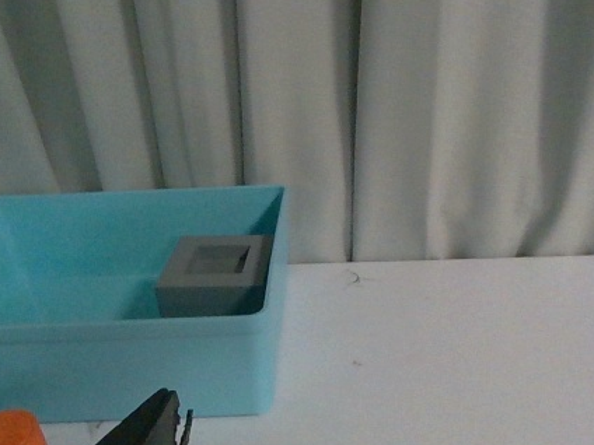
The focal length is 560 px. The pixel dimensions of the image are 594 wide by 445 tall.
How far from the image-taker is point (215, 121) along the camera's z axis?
1.856 feet

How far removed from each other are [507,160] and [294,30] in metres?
0.251

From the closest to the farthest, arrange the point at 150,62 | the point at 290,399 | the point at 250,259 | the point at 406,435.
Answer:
the point at 406,435 < the point at 290,399 < the point at 250,259 < the point at 150,62

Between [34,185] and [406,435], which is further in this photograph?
[34,185]

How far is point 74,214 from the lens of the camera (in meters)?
0.606

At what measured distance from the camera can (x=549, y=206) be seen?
60.3 centimetres

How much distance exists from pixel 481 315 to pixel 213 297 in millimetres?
263

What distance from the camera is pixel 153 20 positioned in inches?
20.55

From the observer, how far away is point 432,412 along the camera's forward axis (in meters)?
0.427

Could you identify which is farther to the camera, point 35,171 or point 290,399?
point 35,171

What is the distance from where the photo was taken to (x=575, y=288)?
0.567 metres

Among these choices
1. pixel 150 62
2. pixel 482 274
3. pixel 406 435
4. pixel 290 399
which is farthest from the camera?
pixel 482 274

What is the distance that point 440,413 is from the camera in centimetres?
42.7

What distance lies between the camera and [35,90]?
1.897 ft

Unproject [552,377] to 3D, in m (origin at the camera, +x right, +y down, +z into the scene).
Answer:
(0.219, 0.132, 0.453)

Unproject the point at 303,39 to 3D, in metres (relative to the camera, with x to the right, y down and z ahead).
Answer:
(0.007, -0.170, 0.536)

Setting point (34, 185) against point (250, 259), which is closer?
point (250, 259)

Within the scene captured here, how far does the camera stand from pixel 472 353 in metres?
0.488

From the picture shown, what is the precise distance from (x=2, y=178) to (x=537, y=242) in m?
0.588

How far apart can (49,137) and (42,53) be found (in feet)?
0.277

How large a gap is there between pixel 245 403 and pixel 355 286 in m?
0.211

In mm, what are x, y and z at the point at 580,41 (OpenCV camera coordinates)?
(264, -169, 514)

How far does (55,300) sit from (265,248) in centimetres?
25.5
